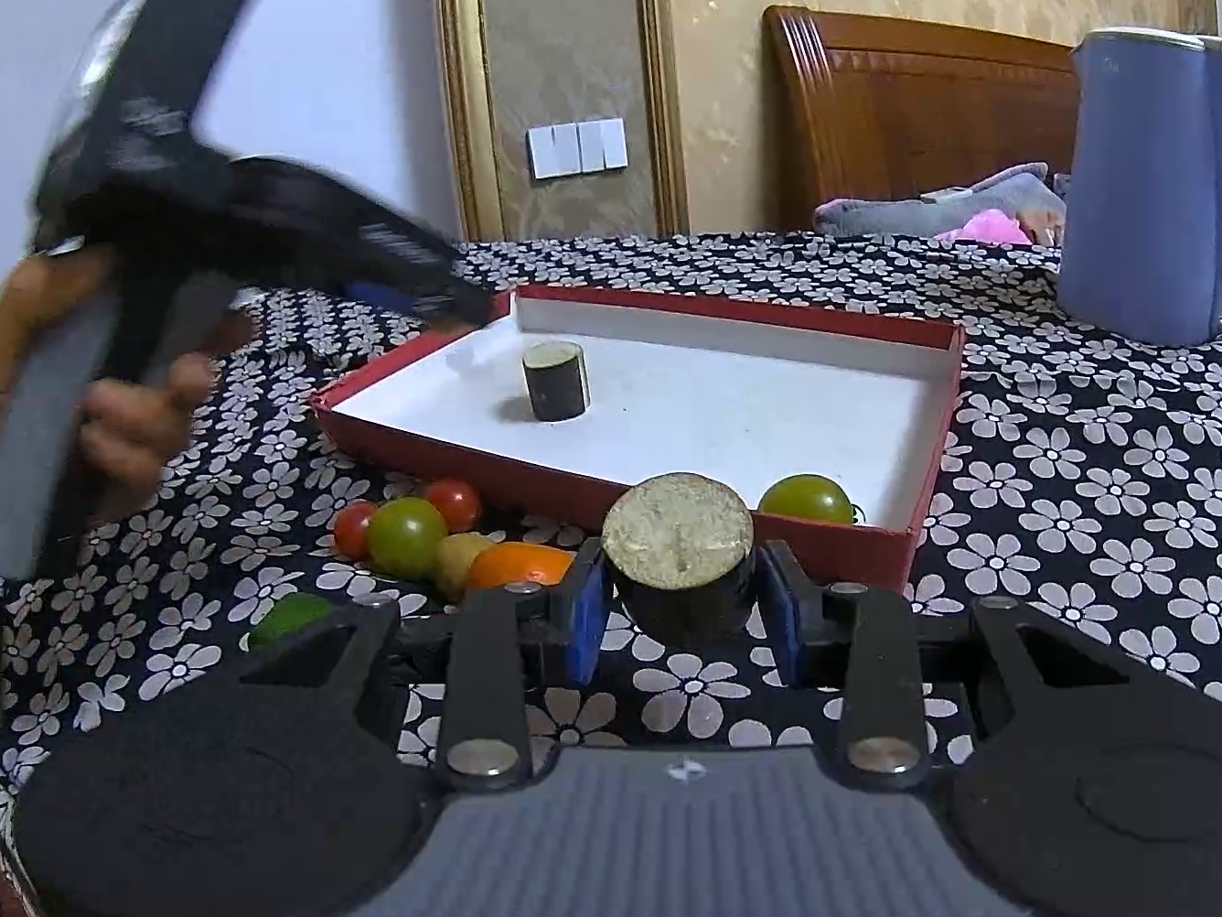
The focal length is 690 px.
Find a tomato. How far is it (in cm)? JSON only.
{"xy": [806, 499], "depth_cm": 24.1}
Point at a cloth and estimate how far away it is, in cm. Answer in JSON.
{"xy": [1103, 460], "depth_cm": 28.5}
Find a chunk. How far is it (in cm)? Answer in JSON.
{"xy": [680, 552], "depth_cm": 12.4}
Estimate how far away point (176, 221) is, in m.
0.142
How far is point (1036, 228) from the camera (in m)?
1.008
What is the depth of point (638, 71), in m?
1.128
